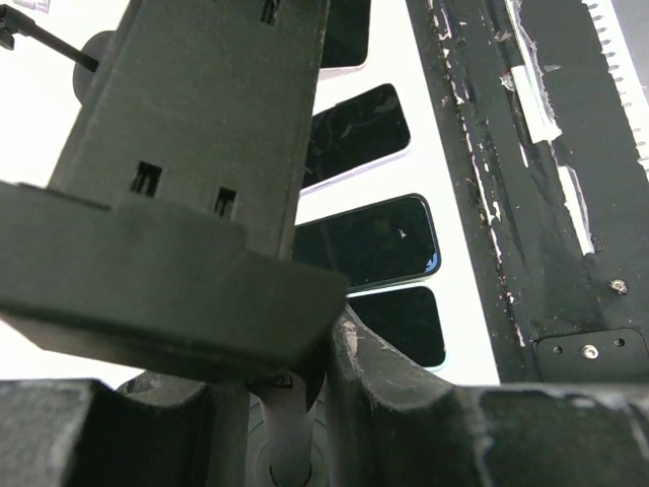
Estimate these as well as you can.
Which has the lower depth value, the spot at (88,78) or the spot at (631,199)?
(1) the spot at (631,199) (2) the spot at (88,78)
(1)
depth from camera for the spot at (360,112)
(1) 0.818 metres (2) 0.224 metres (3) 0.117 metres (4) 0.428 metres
(4)
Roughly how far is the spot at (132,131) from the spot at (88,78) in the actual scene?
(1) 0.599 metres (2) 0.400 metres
(1)
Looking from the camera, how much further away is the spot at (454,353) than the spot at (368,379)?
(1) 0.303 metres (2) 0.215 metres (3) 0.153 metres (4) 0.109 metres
(1)
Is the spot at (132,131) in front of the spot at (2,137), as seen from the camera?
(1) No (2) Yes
(2)
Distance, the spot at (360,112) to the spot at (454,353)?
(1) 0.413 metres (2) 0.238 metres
(2)
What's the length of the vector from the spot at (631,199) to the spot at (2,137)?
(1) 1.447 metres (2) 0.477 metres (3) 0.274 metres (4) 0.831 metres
(4)
